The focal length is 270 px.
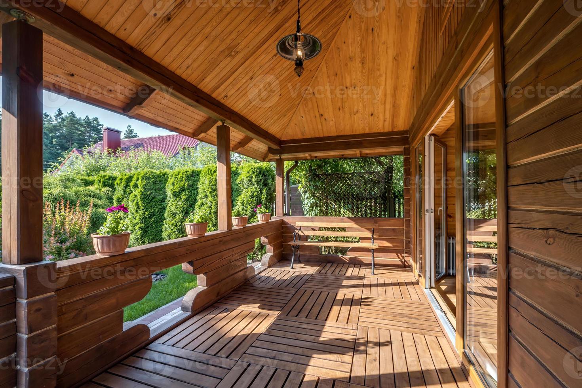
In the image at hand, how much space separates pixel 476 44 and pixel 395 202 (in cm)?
432

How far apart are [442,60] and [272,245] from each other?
377 centimetres

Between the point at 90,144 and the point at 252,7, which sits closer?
the point at 252,7

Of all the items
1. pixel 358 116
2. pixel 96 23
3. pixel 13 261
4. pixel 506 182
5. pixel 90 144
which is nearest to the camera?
pixel 506 182

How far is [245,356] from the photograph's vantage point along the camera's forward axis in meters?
2.02

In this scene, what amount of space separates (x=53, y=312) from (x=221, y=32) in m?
2.32

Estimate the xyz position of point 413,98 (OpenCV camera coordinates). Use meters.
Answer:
(1.67, -1.29, 3.60)

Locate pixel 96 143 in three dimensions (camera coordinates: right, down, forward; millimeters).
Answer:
(-10950, -2863, 14945)

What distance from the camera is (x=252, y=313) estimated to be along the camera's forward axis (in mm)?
2799

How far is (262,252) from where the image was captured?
234 inches

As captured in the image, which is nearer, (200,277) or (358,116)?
(200,277)

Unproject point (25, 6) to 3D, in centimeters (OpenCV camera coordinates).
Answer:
(-136, -96, 136)

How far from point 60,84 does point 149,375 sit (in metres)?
2.19

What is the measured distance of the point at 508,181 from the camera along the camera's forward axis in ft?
3.54

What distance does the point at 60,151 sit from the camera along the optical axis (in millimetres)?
12453

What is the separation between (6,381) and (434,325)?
9.86ft

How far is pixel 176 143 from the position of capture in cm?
1623

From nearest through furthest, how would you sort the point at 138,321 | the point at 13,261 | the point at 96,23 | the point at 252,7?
1. the point at 13,261
2. the point at 96,23
3. the point at 252,7
4. the point at 138,321

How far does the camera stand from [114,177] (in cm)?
744

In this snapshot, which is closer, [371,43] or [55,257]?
[371,43]

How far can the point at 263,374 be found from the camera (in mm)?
1803

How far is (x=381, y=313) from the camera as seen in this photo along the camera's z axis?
108 inches

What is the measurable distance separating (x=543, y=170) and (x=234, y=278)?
3.32 m
